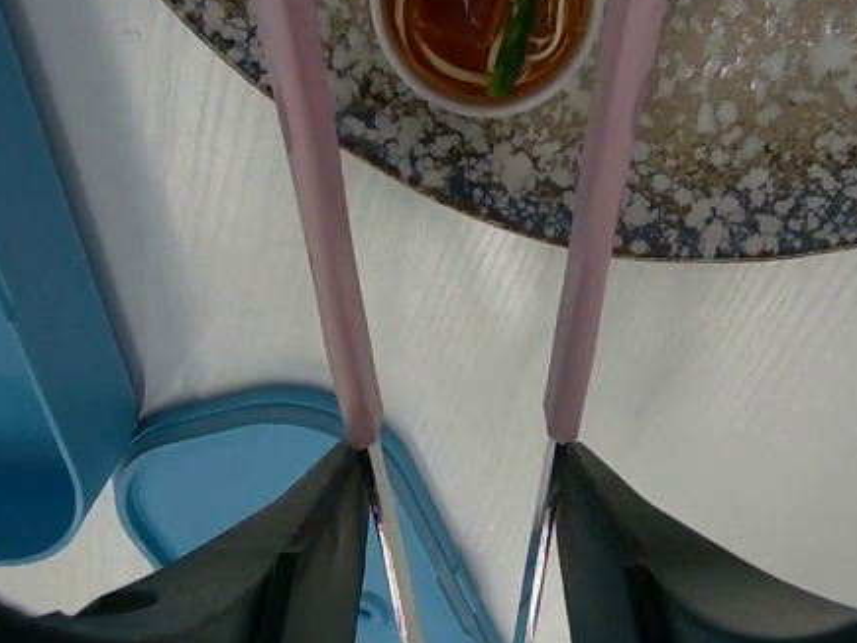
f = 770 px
The speckled plate at (856, 93) to the right of fingertips? Format: JSON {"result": true}
If the gripper travels 5cm the way it's pointing, do its fingertips stop short of the point level with the speckled plate at (856, 93)? Format: JSON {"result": true}
